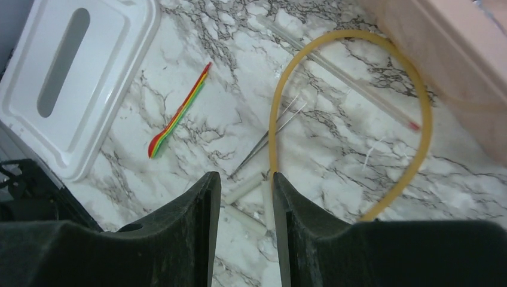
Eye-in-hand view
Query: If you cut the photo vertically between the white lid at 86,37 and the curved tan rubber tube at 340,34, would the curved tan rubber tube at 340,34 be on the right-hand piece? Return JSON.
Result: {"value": "yes"}
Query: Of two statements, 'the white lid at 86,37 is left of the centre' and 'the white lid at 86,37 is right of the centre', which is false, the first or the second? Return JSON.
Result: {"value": "the second"}
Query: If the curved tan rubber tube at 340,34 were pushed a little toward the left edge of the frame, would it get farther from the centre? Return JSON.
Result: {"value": "no"}
